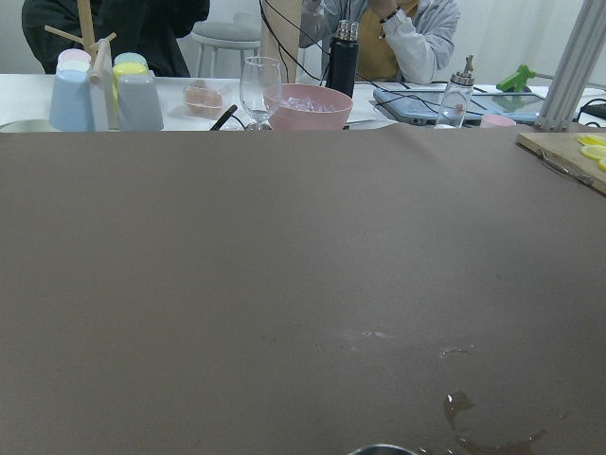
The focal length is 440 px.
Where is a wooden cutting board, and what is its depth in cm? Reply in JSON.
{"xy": [561, 147], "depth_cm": 77.7}
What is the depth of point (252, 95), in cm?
76.8
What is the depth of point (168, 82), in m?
1.248
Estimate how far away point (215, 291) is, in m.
0.400
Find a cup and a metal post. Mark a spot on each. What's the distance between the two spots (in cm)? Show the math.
Cup: pixel (70, 101), depth ≈ 67.9 cm
Metal post: pixel (585, 43), depth ≈ 79.3 cm
Gap in the image plane ≈ 88.3 cm
Depth gap = 79.3 − 67.9 = 11.4 cm
Total distance = √(gap in the image plane² + depth gap²) = √(88.3² + 11.4²) = 89.0 cm
